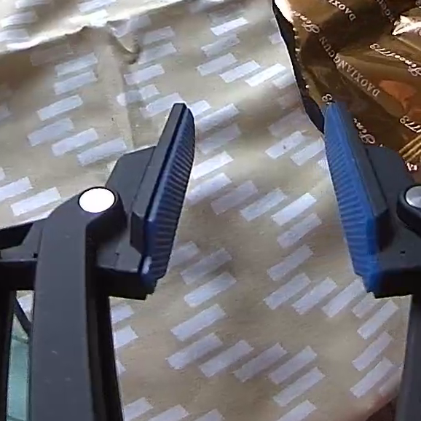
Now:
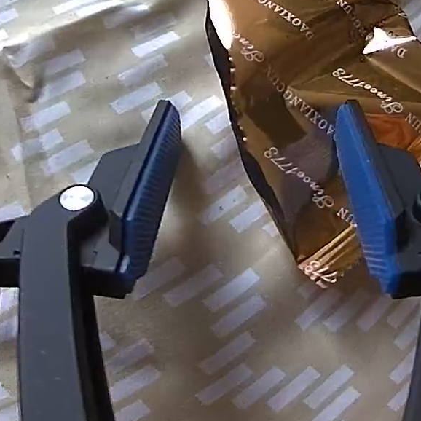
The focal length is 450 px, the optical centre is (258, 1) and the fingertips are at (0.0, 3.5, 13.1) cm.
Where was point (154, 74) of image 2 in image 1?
[229, 48]
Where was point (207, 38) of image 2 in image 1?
[274, 17]
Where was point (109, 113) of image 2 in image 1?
[195, 74]
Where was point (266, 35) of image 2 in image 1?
[320, 14]
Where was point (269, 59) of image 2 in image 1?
[323, 31]
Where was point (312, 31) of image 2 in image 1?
[355, 14]
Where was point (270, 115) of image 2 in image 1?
[325, 71]
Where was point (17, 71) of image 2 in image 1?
[120, 40]
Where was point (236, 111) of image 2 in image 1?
[300, 66]
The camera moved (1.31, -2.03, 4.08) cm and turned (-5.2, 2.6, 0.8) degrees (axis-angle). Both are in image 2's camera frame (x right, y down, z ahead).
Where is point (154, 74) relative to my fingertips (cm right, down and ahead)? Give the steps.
Same point in image 1: (229, 48)
Lens distortion: small
Without the rotation = (229, 48) rotated by (5.2, -2.6, -0.8) degrees = (209, 8)
Disparity in y = 8 − 74 = -66 px
Pixels from centre = 8 − 1 = 7 px
Depth = (focal length × move down − pixels from centre × move ahead) ÷ disparity = (450 × (-2.03) − 7 × 4.08) ÷ (-66) = (-913.5 − 28.56) ÷ (-66) = -942.06 ÷ (-66) = 14.3 cm
Right of the camera = (x − centre x) × depth ÷ focal length = (154 − 258) × 14.3 ÷ 450 = -3.3 cm
Down from the camera = (y − centre y) × depth ÷ focal length = (74 − 1) × 14.3 ÷ 450 = 2.3 cm
From the fingertips = (right, down, depth) − fingertips = (-3.3, 2.3, 14.3) − (0.0, 3.5, 13.1) = (-3.3, -1.2, 1.2) cm
Is that point where the fingertips would close? no
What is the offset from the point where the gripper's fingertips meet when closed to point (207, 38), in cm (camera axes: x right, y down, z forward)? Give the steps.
Same point in image 1: (274, 17)
Lens distortion: small
Without the rotation = (274, 17) rotated by (5.2, -2.6, -0.8) degrees = (254, -24)
Disparity in y = -24 − 38 = -62 px
Pixels from centre = -24 − 1 = -25 px
Depth = (focal length × move down − pixels from centre × move ahead) ÷ disparity = (450 × (-2.03) − (-25) × 4.08) ÷ (-62) = (-913.5 − (-102)) ÷ (-62) = -811.5 ÷ (-62) = 13.1 cm
Right of the camera = (x − centre x) × depth ÷ focal length = (207 − 258) × 13.1 ÷ 450 = -1.5 cm
Down from the camera = (y − centre y) × depth ÷ focal length = (38 − 1) × 13.1 ÷ 450 = 1.1 cm
From the fingertips = (right, down, depth) − fingertips = (-1.5, 1.1, 13.1) − (0.0, 3.5, 13.1) = (-1.5, -2.4, 0.0) cm
Is that point where the fingertips would close? no
